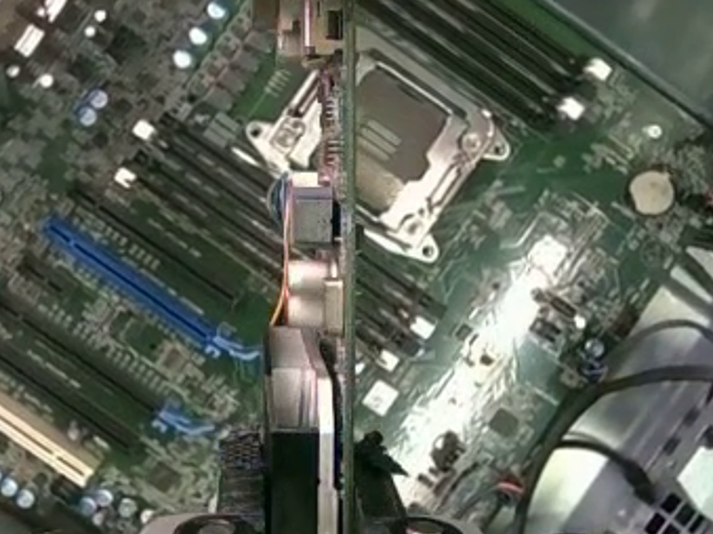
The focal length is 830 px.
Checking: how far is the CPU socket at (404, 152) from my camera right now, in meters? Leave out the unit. 0.372
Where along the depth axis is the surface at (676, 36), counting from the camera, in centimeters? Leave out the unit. 32.3
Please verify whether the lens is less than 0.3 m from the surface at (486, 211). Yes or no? no
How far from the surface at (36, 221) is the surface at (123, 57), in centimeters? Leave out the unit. 8.4
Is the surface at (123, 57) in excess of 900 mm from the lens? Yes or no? no
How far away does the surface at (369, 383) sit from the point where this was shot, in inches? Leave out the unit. 15.0
